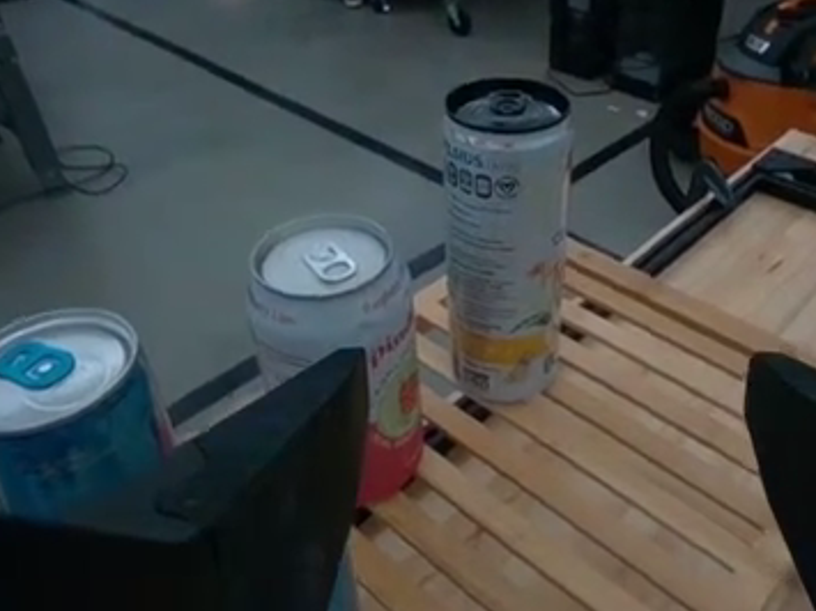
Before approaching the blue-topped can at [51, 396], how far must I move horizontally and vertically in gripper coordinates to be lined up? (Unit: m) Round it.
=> 0.14 m left / 0.05 m down
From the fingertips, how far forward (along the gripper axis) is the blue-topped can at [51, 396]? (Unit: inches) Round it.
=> 3 in
